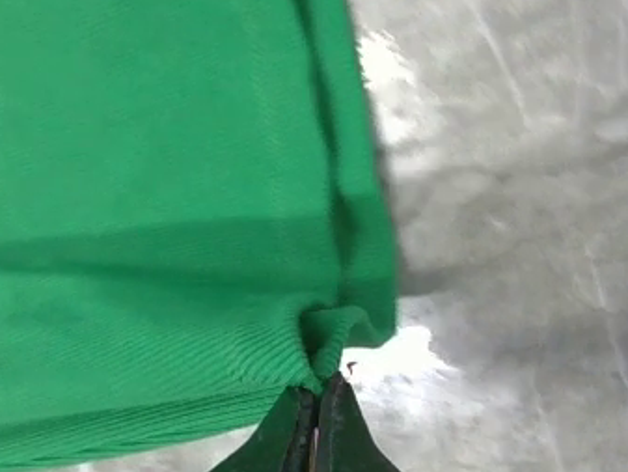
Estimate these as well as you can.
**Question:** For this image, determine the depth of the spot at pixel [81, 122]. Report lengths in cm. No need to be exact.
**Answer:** 22 centimeters

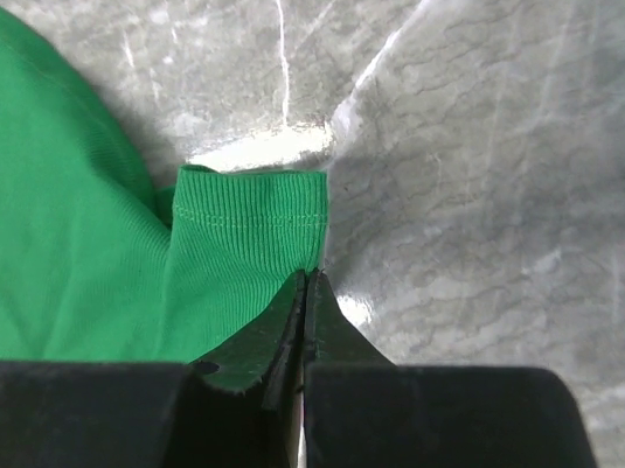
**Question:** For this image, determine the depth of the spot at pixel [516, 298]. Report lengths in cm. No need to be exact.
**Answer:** 19 centimeters

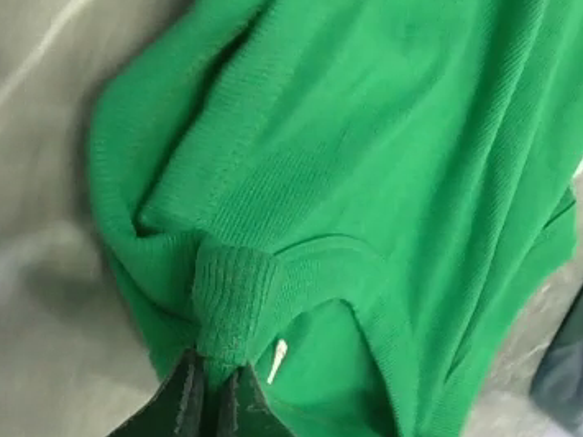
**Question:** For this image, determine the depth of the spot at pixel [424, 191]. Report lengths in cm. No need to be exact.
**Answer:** 27 centimeters

